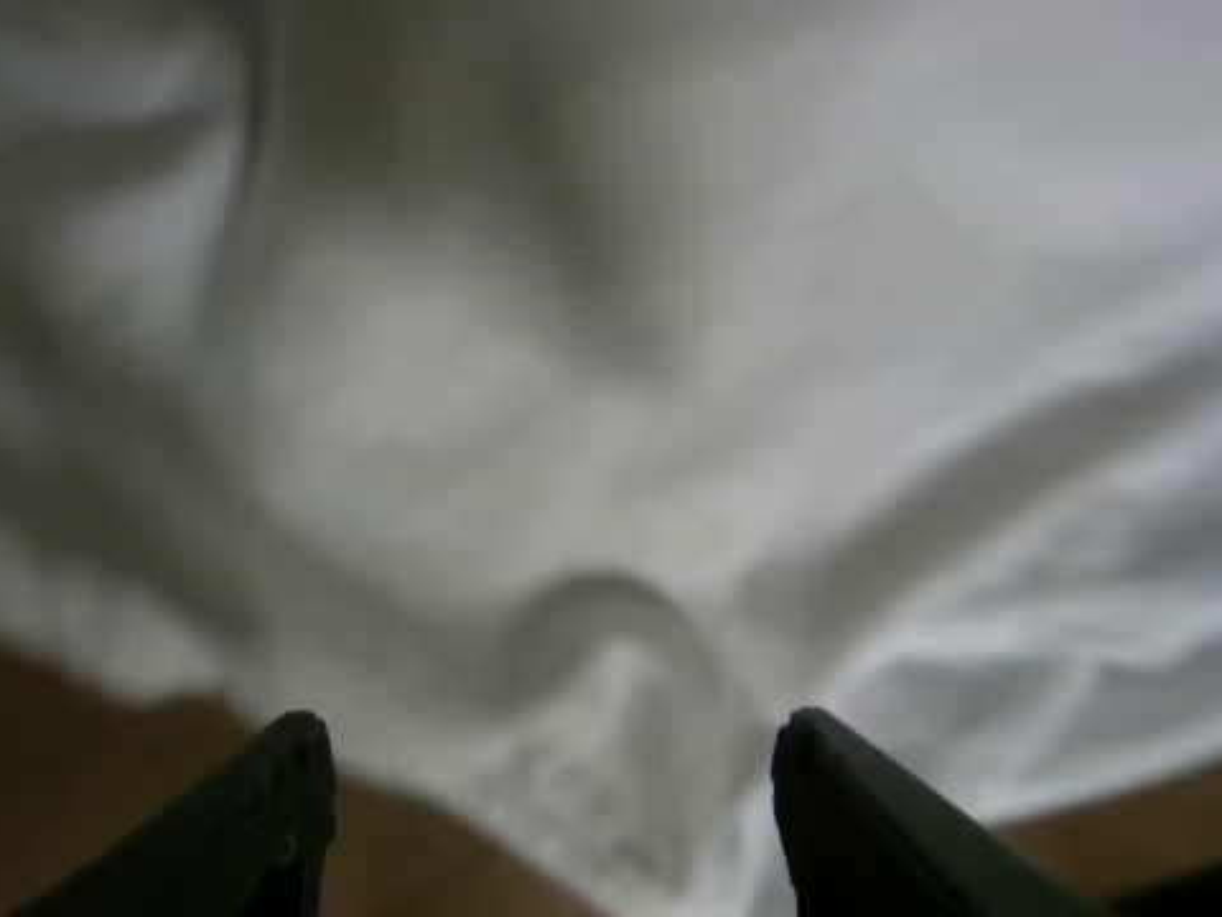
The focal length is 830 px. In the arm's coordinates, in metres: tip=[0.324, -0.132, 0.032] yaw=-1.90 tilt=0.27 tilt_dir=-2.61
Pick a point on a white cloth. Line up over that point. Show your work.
White cloth: at (546, 383)
Spot straight below the gripper: (498, 532)
Error right in the image ≈ 0.007 m
Error up in the image ≈ 0.026 m
Image right, in the arm's axes = (cos(yaw), sin(yaw)) = (cos(-1.90), sin(-1.90)) = (-0.323, -0.946)
Image up, in the arm's axes = (-sin(yaw), cos(yaw)) = (0.946, -0.323)
Move = error right * image right + error up * image up = 0.007 * (-0.323, -0.946) + 0.026 * (0.946, -0.323) = (0.022, -0.015) m
Target = tip + move = (0.324, -0.132) + (0.022, -0.015) = (0.346, -0.147) m
Distance to move = sqrt(0.022^2 + (-0.015)^2) = 0.027 m
Already lined up (within 0.02 m)? 0.027 >= 0.02, so no
